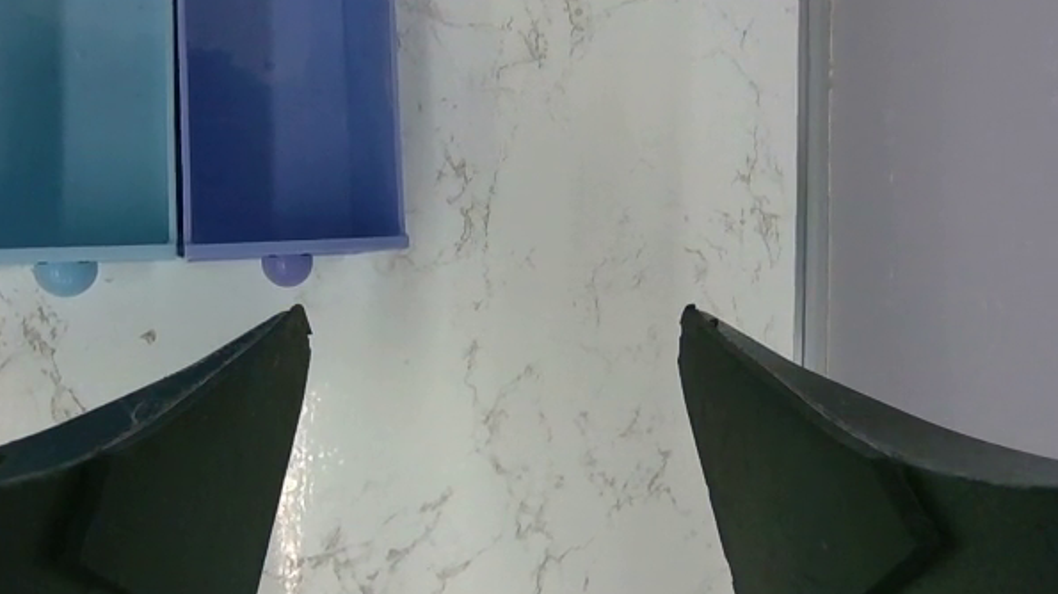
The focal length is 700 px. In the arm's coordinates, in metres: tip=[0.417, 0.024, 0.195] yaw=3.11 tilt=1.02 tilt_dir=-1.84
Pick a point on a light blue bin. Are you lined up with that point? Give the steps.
Light blue bin: pixel (54, 20)
Going straight down, the gripper lands at: (349, 317)
Gap right in the picture ≈ -0.121 m
Gap up in the picture ≈ 0.117 m
Picture right, in the arm's axes = (cos(yaw), sin(yaw)) = (cos(3.11), sin(3.11)) = (-1.000, 0.032)
Picture up, in the arm's axes = (-sin(yaw), cos(yaw)) = (-0.032, -1.000)
Move = gap right × picture right + gap up × picture up = -0.121 × (-1.000, 0.032) + 0.117 × (-0.032, -1.000) = (0.117, -0.121) m
New position = tip + move = (0.417, 0.024) + (0.117, -0.121) = (0.534, -0.097) m
Distance to move = √(0.117² + (-0.121)²) = 0.168 m
Lined up (within 0.02 m)? 0.168 ≥ 0.02, so no
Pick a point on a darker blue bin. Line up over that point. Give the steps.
Darker blue bin: pixel (287, 61)
Going straight down, the gripper lands at: (349, 317)
Gap right in the picture ≈ -0.032 m
Gap up in the picture ≈ 0.113 m
Picture right, in the arm's axes = (cos(yaw), sin(yaw)) = (cos(3.11), sin(3.11)) = (-1.000, 0.032)
Picture up, in the arm's axes = (-sin(yaw), cos(yaw)) = (-0.032, -1.000)
Move = gap right × picture right + gap up × picture up = -0.032 × (-1.000, 0.032) + 0.113 × (-0.032, -1.000) = (0.028, -0.114) m
New position = tip + move = (0.417, 0.024) + (0.028, -0.114) = (0.445, -0.090) m
Distance to move = √(0.028² + (-0.114)²) = 0.117 m
Already lined up (within 0.02 m)? 0.117 ≥ 0.02, so no
